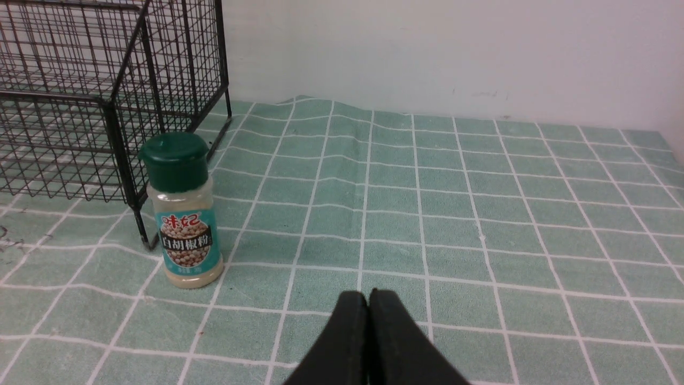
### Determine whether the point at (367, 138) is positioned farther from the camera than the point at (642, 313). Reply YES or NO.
YES

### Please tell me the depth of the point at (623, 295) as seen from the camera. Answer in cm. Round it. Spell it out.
Thirty-five centimetres

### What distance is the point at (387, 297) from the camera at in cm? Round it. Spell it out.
Eleven centimetres

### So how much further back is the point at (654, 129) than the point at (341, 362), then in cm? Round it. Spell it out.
Fifty-one centimetres

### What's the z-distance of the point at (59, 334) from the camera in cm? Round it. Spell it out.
Thirty centimetres

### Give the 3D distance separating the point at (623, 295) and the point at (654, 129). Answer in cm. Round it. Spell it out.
Thirty-three centimetres

